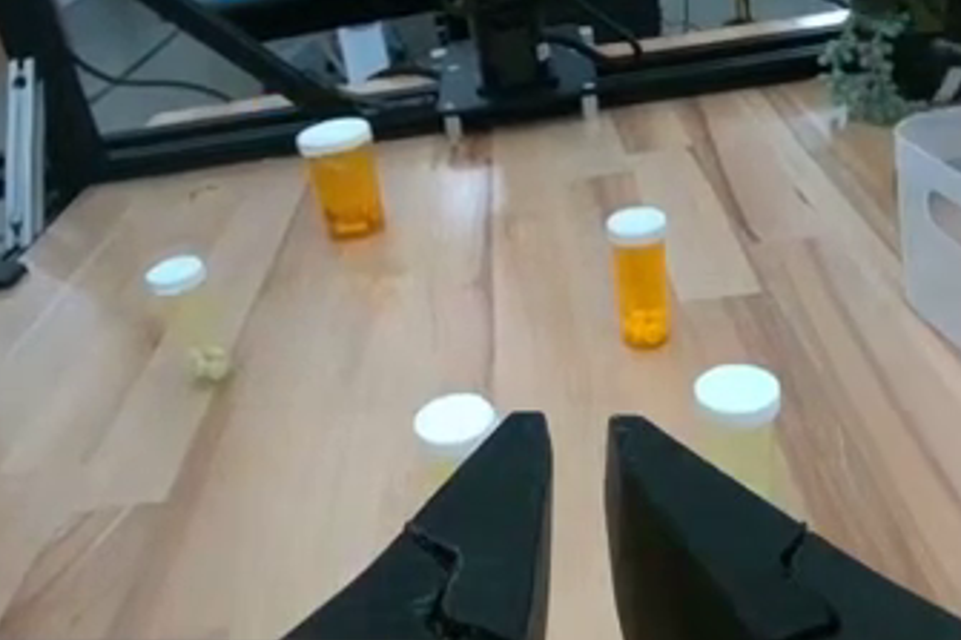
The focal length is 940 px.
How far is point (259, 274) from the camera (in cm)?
56.0
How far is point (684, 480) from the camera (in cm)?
8.7
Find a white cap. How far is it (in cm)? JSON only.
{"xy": [738, 388], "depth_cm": 29.1}
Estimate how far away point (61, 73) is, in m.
0.709
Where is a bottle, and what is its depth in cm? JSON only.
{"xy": [635, 225], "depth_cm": 40.6}
